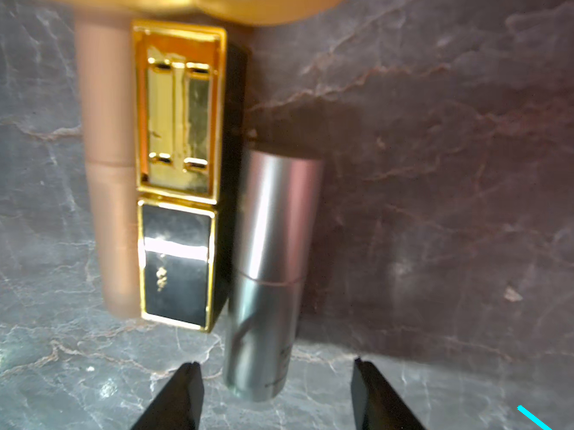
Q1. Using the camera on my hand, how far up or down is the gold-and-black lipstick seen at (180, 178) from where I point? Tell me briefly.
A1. Should be 0.062 m up.

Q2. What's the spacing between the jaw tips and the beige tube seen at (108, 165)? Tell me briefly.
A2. 0.081 m from the fingertips.

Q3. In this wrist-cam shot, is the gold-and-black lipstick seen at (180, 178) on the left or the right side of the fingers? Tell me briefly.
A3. Going by the photo, left.

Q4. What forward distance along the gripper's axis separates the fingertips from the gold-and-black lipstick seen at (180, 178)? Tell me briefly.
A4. Approximately 0.009 m.

